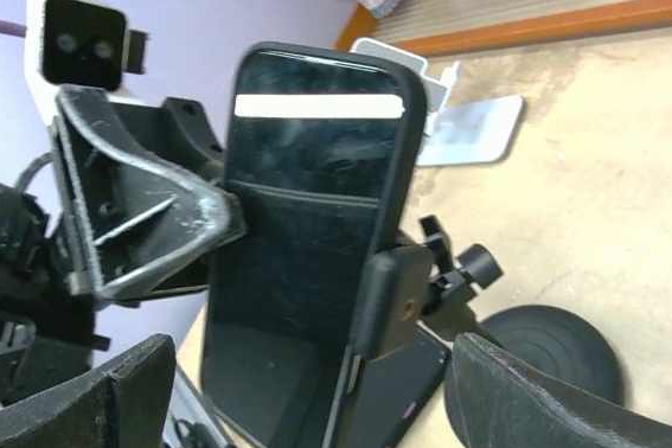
### My fingers vs the phone at [328, 106]: how far apart, left to right? No need to be exact.
right by 5 mm

### How far must the jaws travel forward to reach the level of the phone at [328, 106]? No need to be exact.
approximately 61 mm

